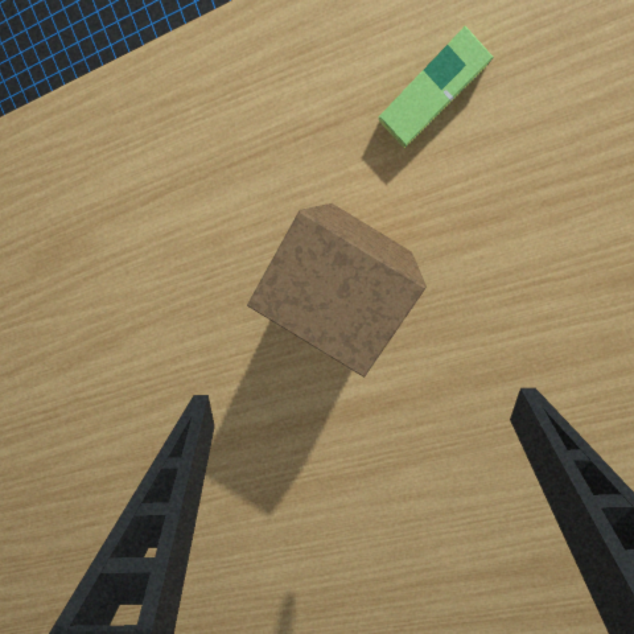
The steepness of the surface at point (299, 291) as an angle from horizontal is 0°.
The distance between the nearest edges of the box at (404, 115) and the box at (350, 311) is 4.6 cm.
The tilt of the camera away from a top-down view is 17°.
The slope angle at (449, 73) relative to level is 0°.
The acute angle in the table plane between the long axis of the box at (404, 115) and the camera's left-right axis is 45°.
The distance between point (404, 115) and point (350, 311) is 12.5 cm.
